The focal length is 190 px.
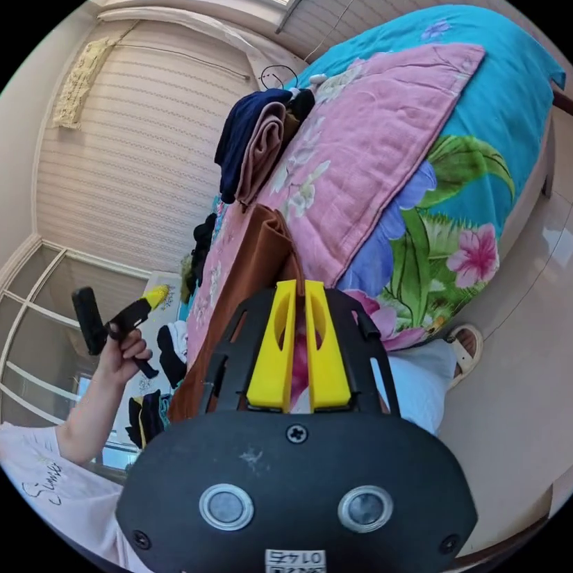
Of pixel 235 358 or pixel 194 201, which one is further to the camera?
pixel 194 201

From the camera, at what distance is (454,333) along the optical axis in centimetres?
38.8

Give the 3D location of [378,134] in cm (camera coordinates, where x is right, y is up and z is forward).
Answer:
(8.1, 13.6, 13.0)

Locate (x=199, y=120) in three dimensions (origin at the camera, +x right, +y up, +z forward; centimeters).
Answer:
(-74.8, 136.5, 117.6)

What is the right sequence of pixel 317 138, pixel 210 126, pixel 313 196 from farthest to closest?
pixel 210 126, pixel 317 138, pixel 313 196

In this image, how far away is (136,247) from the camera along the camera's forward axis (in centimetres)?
174.7

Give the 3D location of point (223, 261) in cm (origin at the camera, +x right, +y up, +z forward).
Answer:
(-19.8, 7.7, 58.8)

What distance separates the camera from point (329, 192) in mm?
179

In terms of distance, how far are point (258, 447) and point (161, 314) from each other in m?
1.982

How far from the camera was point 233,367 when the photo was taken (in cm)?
7.0

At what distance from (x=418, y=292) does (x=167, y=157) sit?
6.503 feet

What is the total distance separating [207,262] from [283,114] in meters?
0.712

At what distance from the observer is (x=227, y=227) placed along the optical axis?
637mm

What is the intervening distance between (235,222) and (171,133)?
58.53 inches

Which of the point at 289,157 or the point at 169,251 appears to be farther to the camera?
the point at 169,251

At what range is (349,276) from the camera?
16.0 centimetres

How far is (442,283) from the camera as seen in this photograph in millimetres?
130

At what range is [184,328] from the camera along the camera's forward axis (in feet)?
3.309

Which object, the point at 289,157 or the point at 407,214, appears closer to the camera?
the point at 407,214

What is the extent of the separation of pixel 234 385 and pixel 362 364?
0.048 m

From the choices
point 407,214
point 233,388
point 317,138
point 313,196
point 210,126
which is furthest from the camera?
point 210,126

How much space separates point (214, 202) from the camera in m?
1.536

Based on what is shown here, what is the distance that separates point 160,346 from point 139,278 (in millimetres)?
1500
